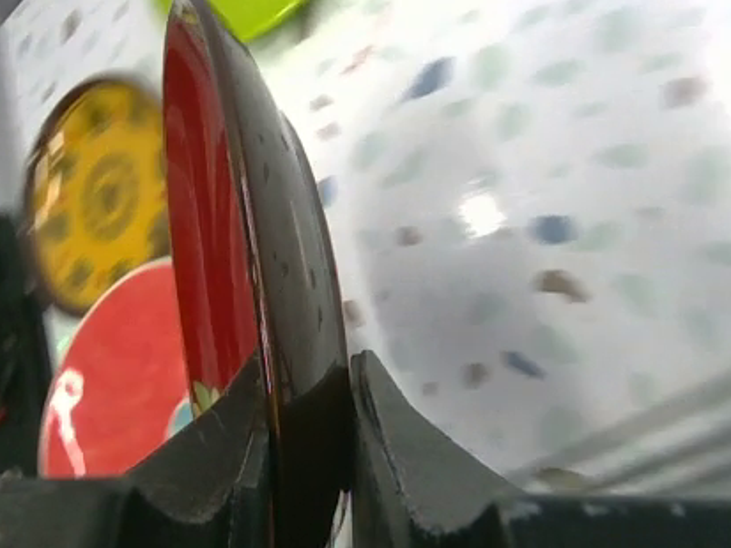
Point column 661, row 391 lies at roughly 24.8 cm from the camera.
Between point column 542, row 205 and point column 360, row 471, the distance is 20.1 cm.
Between point column 82, row 370 and point column 34, row 278, the one lying at greater depth is point column 34, row 278.
The real-world distance between point column 627, row 331 and point column 34, row 278 is approximately 36.5 cm.
